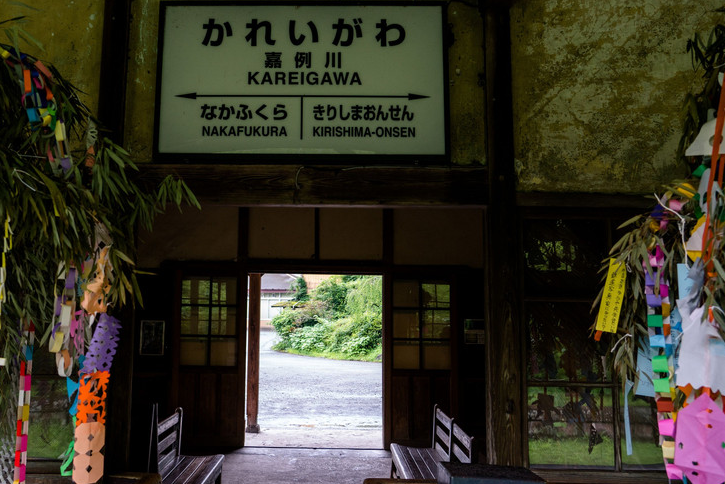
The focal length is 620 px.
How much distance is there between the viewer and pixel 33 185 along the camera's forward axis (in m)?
1.59

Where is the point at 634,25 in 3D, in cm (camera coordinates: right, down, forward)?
(126, -101, 296)

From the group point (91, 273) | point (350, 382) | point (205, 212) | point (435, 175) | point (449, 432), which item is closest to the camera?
point (91, 273)

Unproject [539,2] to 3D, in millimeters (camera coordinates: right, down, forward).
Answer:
(831, -1135, 2961)

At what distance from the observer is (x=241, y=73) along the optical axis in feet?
9.47

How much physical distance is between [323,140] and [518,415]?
150cm

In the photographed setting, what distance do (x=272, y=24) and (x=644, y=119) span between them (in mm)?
1784

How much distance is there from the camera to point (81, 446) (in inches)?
84.7

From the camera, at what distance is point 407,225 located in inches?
272

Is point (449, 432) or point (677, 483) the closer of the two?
point (677, 483)

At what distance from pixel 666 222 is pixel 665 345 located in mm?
409

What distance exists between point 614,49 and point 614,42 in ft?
0.11

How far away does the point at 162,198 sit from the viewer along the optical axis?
2.34 meters

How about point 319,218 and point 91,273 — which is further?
point 319,218

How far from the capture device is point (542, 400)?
2.89 m

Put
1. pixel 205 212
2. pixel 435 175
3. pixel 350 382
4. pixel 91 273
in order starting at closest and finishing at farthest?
pixel 91 273
pixel 435 175
pixel 205 212
pixel 350 382

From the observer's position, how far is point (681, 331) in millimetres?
2133

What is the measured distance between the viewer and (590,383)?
2.90 meters

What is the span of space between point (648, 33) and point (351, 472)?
180 inches

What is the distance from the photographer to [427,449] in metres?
5.21

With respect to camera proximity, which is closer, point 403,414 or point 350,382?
point 403,414

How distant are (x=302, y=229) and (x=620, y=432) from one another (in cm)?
448

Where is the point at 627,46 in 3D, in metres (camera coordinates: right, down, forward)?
(1.22, -0.91, 2.96)
